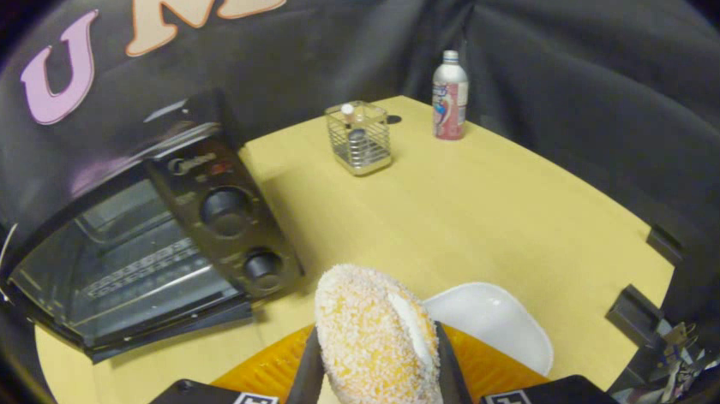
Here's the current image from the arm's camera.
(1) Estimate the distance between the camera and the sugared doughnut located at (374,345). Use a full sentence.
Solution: The z-distance from the camera to the sugared doughnut located at (374,345) is 98 mm.
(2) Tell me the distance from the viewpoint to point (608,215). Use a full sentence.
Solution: Along the camera's viewing axis, point (608,215) is 319 mm out.
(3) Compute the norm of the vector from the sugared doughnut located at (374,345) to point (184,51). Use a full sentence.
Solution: The distance separating the sugared doughnut located at (374,345) and point (184,51) is roughly 680 mm.
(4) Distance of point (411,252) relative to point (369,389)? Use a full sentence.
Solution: The real-world distance between point (369,389) and point (411,252) is approximately 230 mm.
